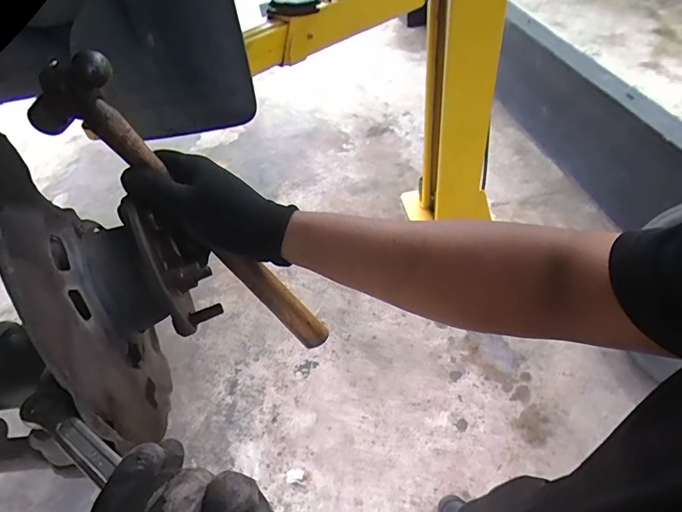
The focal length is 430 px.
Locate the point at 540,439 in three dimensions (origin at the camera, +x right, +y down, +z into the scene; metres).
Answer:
(0.628, 0.577, 1.352)

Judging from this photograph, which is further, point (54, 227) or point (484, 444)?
point (484, 444)

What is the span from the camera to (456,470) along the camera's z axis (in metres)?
1.331

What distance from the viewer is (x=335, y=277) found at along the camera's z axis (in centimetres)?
38.9

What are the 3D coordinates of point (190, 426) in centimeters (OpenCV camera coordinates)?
(-53.1, 60.2, 151.9)

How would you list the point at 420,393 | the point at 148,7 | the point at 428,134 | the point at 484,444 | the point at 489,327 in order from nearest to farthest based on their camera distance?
1. the point at 489,327
2. the point at 148,7
3. the point at 484,444
4. the point at 420,393
5. the point at 428,134

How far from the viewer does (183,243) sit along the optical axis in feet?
1.246

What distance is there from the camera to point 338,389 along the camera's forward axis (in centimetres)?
156.8

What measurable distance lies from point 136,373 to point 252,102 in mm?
519

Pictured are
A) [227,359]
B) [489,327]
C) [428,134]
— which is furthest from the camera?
[428,134]

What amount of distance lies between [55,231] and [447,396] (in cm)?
141.3

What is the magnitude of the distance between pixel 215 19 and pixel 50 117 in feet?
1.190

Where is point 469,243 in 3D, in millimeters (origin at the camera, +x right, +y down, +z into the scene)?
(105, -10, 351)

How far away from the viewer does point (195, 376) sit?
1.669 m

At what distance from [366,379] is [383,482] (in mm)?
348

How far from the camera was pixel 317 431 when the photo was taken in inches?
58.00

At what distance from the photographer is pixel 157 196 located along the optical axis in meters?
0.346

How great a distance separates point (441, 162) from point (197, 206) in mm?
1752

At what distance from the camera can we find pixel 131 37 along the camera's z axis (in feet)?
2.069

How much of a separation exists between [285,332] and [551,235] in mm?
1496

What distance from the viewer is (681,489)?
21.5 cm

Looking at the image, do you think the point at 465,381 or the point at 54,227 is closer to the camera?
the point at 54,227

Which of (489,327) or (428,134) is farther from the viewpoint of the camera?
(428,134)
